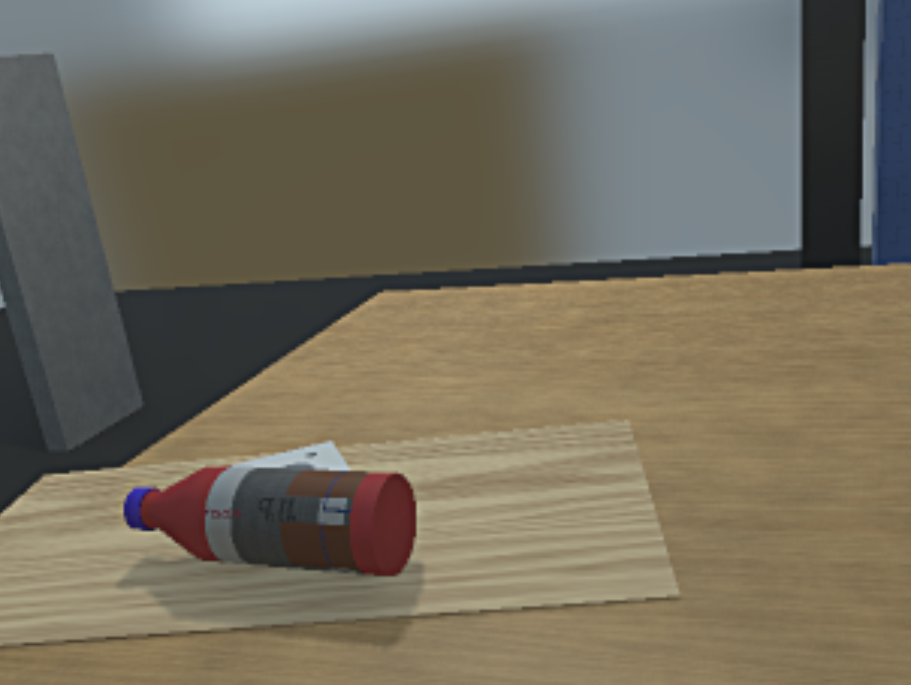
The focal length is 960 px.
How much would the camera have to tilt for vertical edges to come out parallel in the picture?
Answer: 16 deg
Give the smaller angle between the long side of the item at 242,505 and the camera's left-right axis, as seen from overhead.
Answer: 21 deg
